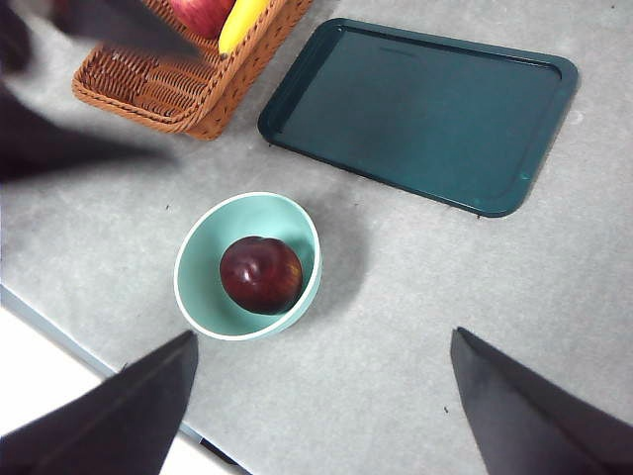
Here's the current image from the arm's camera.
How wide does the plum measure (centimetres)? Approx. 6.3 cm
Which one is closer to the lens, the plum or the dark green tray, in this image? The plum
